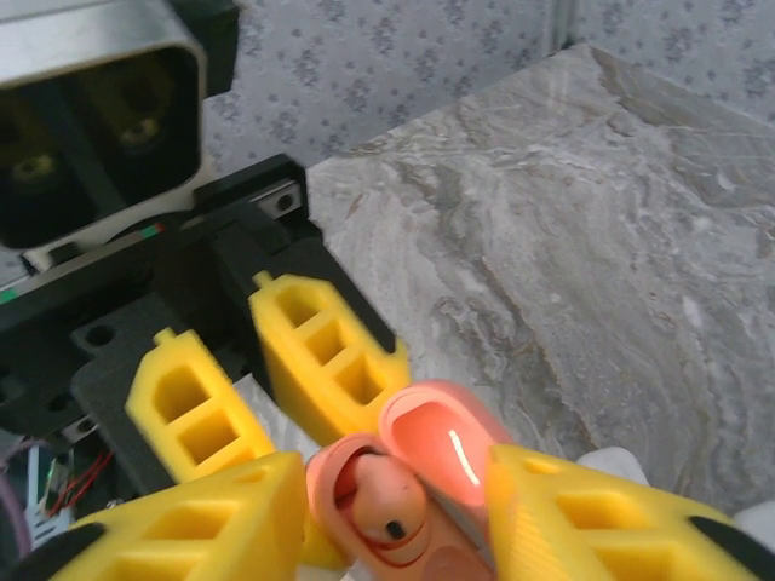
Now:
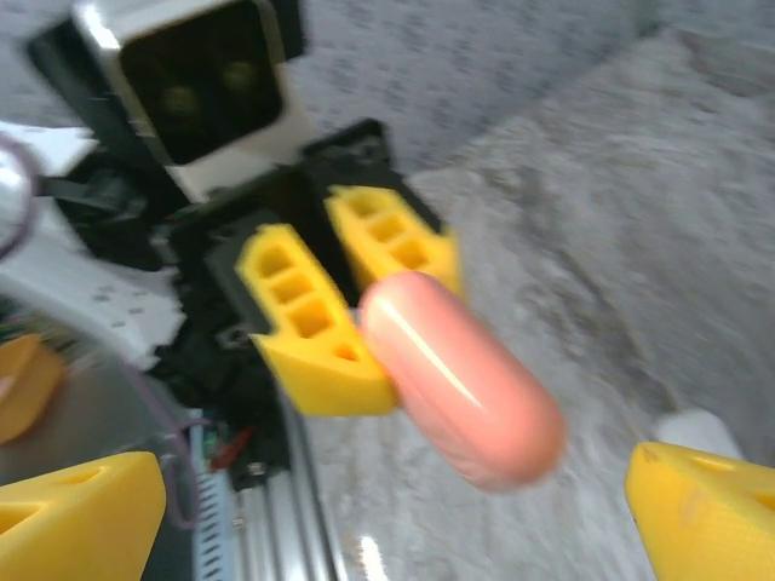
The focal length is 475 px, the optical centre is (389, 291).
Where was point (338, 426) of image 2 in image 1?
hidden
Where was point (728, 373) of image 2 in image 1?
[639, 405]
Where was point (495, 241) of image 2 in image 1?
[410, 245]
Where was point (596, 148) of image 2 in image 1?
[515, 155]
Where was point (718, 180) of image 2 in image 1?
[630, 204]
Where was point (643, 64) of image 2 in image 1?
[561, 76]
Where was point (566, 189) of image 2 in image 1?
[484, 195]
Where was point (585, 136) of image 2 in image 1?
[504, 141]
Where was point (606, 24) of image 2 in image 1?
[527, 29]
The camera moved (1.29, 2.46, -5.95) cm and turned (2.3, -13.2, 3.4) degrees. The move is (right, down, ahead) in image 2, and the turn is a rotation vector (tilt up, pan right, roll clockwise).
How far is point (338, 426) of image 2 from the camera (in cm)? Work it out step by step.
Match in image 1: hidden, so can't triangulate
Depth: about 48.7 cm
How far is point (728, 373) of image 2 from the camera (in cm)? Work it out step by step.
Match in image 1: (639, 405)
Lens distortion: small
Corrected for the turn = (639, 405) rotated by (-2.3, 13.2, -3.4) degrees = (814, 426)
Parallax in x = 814 - 728 = 86 px
Pixels from centre = 814 - 389 = 425 px
Depth = (focal length * move right - pixels from centre * move ahead) / parallax = (475 * 1.29 - 425 * (-5.95)) / 86 = (612.75 - (-2528.75)) / 86 = 3141.5 / 86 = 36.5 cm
